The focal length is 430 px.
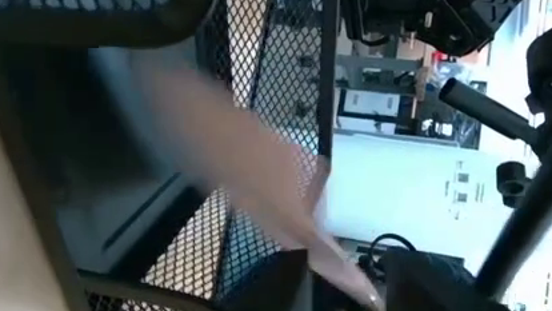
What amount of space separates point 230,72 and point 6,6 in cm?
11.5

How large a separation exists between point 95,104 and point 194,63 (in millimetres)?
55

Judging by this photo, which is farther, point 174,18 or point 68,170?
point 68,170

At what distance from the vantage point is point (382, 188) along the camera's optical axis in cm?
250.8

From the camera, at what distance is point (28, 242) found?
10.2 cm

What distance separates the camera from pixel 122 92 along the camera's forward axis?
126 mm

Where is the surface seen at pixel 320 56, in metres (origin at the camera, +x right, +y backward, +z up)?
(0.019, -0.187, 0.042)

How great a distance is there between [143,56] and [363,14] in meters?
0.39

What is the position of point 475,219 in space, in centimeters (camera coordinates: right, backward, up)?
(110.7, -230.3, -35.4)

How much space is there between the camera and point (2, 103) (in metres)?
0.09

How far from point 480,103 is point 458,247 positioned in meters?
2.08

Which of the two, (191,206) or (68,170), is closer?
(68,170)

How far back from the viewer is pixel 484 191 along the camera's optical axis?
2.32 meters

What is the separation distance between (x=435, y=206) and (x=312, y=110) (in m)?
2.39

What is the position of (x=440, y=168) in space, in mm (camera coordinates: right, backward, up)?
(945, -2415, -77)

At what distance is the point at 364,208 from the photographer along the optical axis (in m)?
2.53

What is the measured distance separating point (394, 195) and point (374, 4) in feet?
6.96

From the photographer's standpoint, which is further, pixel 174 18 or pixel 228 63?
pixel 228 63

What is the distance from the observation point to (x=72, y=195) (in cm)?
11.0

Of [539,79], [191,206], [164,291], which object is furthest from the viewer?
[539,79]

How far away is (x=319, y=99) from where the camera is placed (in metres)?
0.19

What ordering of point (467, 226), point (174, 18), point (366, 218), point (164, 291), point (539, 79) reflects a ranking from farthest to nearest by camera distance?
1. point (366, 218)
2. point (467, 226)
3. point (539, 79)
4. point (164, 291)
5. point (174, 18)

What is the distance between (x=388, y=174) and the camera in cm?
250.6
